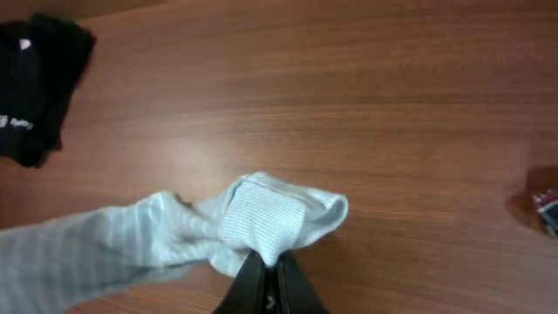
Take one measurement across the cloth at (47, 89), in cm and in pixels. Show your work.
Real size ≈ 25.8 cm
Edge pixels: (47, 17), (47, 151)
Apparent size = 151 - 17 = 134 px
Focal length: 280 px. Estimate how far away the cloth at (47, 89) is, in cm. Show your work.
Depth = focal length × real size / apparent size = 280 × 25.8 / 134 = 53.9 cm
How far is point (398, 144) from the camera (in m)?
0.362
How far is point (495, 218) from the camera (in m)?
0.314
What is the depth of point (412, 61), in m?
0.380
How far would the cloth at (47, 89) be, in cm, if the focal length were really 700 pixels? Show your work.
Depth = focal length × real size / apparent size = 700 × 25.8 / 134 = 134.8 cm
